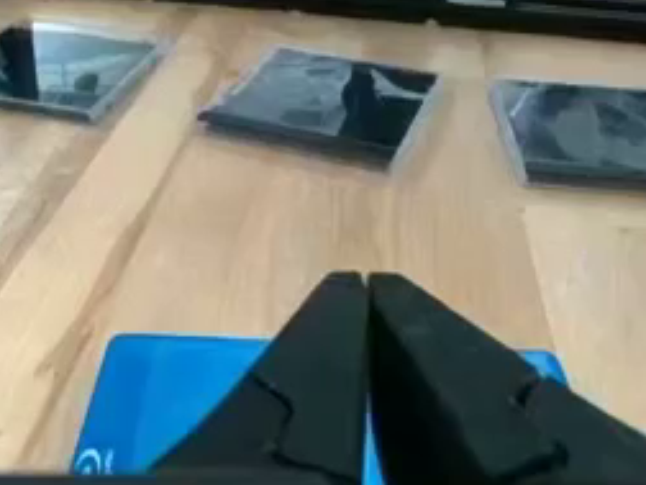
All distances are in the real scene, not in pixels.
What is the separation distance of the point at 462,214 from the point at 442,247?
3.5 cm

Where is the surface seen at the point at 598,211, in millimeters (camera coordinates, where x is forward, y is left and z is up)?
(451, -146, 17)

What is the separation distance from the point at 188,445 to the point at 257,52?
1.876 feet

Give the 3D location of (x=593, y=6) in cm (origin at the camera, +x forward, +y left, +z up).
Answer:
(72.1, -23.5, 20.6)

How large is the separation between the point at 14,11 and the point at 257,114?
279mm

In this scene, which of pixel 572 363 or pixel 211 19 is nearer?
pixel 572 363

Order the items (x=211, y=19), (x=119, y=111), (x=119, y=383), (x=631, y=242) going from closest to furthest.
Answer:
(x=119, y=383) < (x=631, y=242) < (x=119, y=111) < (x=211, y=19)

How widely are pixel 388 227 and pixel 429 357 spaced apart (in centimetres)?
34.3

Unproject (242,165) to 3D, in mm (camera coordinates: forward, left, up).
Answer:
(466, 46, 44)

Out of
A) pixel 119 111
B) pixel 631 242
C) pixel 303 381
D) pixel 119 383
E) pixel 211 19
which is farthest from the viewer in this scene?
pixel 211 19

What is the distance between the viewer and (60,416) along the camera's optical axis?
0.987 feet

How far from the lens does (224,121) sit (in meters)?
0.50

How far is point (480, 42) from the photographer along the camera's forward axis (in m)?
0.66

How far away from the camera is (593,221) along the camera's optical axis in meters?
0.44

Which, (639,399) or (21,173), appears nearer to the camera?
(639,399)

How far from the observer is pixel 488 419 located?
69 millimetres

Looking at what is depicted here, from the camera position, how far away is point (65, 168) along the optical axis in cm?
44.8

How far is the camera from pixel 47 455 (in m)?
0.29

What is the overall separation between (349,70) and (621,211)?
217 mm

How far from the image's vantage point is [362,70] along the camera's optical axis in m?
0.58

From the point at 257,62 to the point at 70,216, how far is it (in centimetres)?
23.2

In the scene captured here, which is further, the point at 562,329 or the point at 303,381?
the point at 562,329

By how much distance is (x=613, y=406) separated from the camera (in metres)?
0.33
